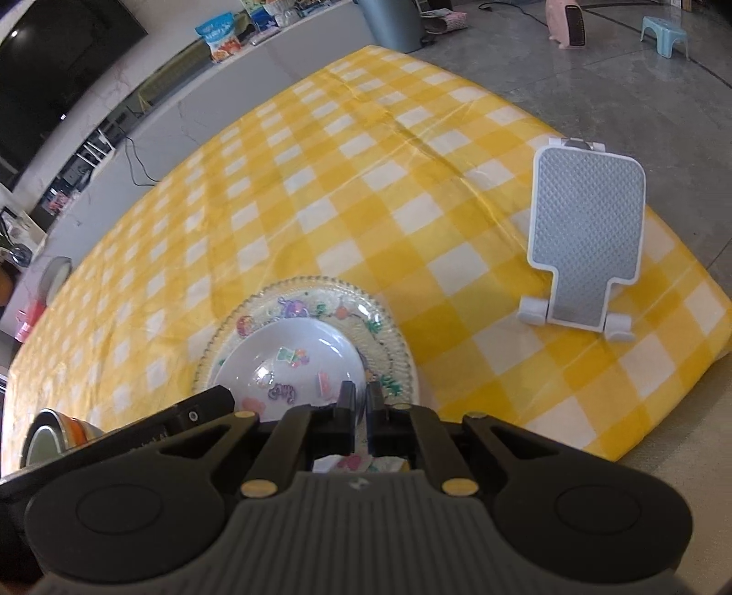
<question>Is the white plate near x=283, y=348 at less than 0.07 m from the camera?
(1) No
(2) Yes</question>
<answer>(1)</answer>
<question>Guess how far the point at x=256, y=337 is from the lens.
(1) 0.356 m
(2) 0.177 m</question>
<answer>(2)</answer>
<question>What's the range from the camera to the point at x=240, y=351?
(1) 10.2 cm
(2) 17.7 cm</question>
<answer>(2)</answer>
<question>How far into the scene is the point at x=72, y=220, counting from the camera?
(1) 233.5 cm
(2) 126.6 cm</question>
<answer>(2)</answer>
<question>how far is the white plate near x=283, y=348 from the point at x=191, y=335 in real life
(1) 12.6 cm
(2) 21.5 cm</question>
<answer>(1)</answer>
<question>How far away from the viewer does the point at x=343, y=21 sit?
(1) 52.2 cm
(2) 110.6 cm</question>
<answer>(2)</answer>
